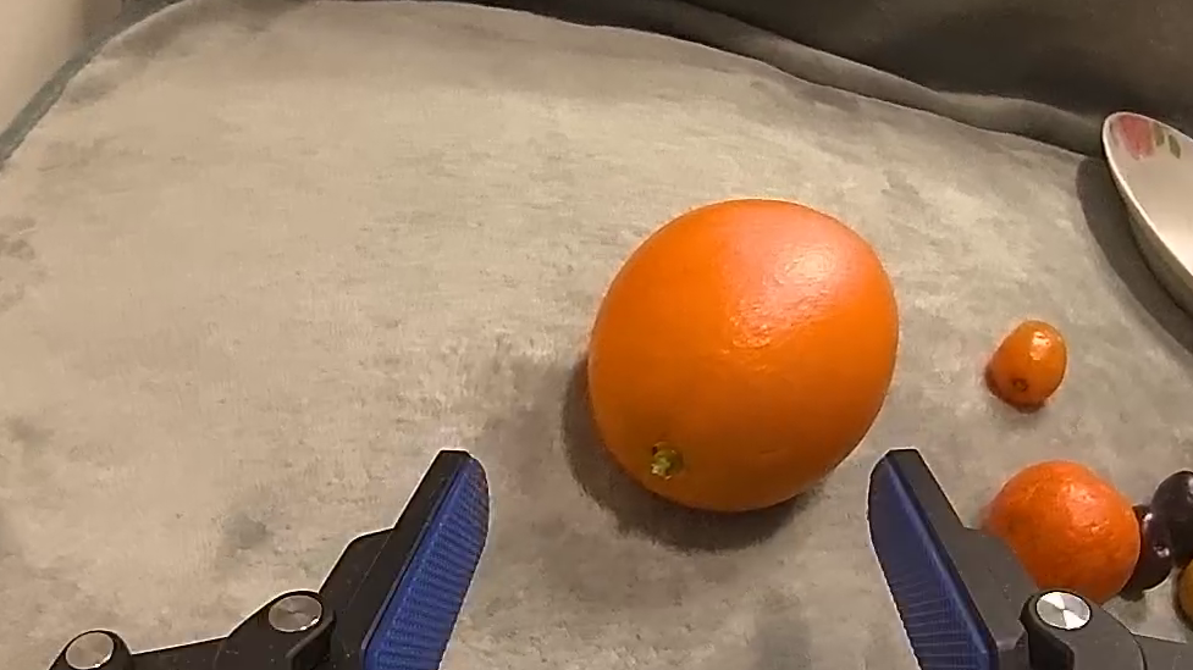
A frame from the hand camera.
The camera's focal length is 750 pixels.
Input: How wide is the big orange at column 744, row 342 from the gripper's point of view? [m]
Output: 0.061 meters.
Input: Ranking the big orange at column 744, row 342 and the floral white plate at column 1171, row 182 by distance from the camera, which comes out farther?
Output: The floral white plate.
